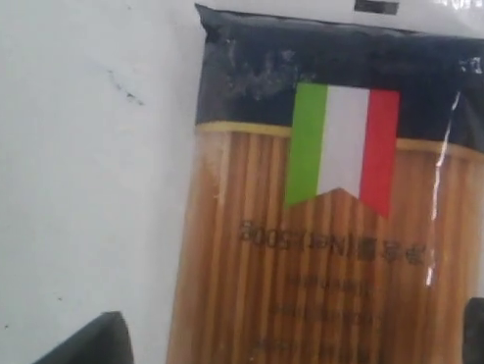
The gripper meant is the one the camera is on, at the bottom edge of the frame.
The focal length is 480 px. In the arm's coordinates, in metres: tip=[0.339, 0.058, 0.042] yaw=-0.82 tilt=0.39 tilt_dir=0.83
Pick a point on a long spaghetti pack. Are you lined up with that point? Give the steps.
Long spaghetti pack: at (337, 294)
Where the gripper would land: (293, 341)
Error right in the picture ≈ 0.012 m
Error up in the picture ≈ 0.013 m
Picture right, in the arm's axes = (cos(yaw), sin(yaw)) = (cos(-0.82), sin(-0.82)) = (0.682, -0.731)
Picture up, in the arm's axes = (-sin(yaw), cos(yaw)) = (0.731, 0.682)
Move = error right × picture right + error up × picture up = 0.012 × (0.682, -0.731) + 0.013 × (0.731, 0.682) = (0.018, 0.000) m
New position = tip + move = (0.339, 0.058) + (0.018, 0.000) = (0.357, 0.058) m
Distance to move = √(0.018² + 0.000²) = 0.018 m
Lined up (within 0.02 m)? 0.018 < 0.02, so yes
